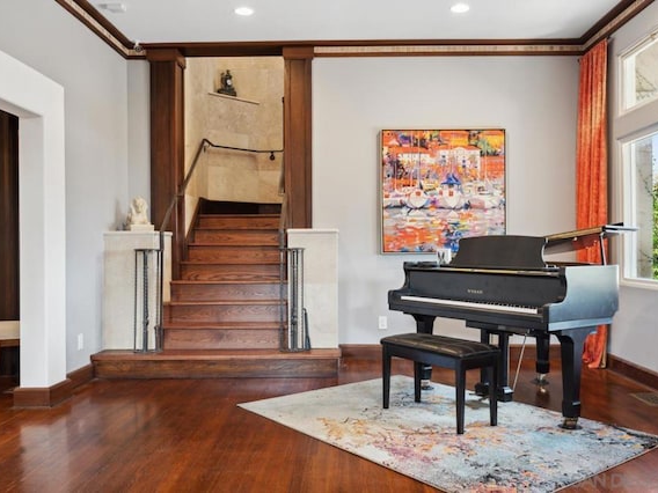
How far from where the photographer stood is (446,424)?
336 centimetres

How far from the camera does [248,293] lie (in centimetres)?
546

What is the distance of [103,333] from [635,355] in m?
4.40

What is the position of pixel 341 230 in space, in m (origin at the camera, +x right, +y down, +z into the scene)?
(0.12, -0.15, 5.49)

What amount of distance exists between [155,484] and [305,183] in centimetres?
338

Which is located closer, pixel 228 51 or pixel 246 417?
pixel 246 417

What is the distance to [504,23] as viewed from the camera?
16.0 ft

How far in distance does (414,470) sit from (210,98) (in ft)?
20.2

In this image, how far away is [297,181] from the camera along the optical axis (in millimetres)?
5479

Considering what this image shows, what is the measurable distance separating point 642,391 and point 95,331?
4.31 metres

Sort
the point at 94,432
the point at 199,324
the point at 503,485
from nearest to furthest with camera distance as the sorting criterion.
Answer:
the point at 503,485 → the point at 94,432 → the point at 199,324

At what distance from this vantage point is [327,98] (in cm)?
551

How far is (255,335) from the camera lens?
199 inches

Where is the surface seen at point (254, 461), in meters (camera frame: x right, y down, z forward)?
(-0.37, 1.06, 2.85)

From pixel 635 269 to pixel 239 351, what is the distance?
335cm

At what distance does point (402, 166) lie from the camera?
5410 mm

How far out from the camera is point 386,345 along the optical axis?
144 inches

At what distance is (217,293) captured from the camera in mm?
5473

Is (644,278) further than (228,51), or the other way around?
(228,51)

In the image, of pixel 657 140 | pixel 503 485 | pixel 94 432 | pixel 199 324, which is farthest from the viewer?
pixel 199 324

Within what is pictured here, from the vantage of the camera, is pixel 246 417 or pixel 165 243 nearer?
pixel 246 417

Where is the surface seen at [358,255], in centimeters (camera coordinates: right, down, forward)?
(28, 8, 548)

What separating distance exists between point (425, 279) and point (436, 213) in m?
1.49
